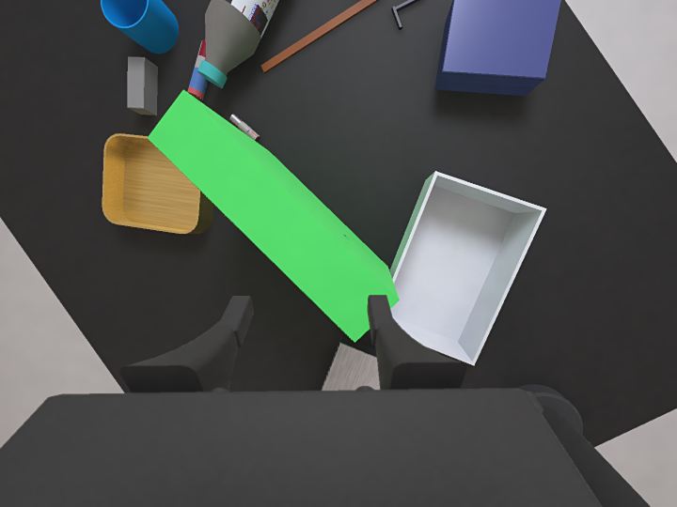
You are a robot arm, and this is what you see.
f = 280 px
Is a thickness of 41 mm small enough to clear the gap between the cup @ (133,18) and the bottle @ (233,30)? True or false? true
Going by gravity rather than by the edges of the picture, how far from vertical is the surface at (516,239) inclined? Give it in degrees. approximately 0 degrees
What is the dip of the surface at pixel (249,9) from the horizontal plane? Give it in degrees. approximately 51 degrees
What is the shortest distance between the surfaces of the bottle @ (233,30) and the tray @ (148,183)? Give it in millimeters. approximately 75 mm
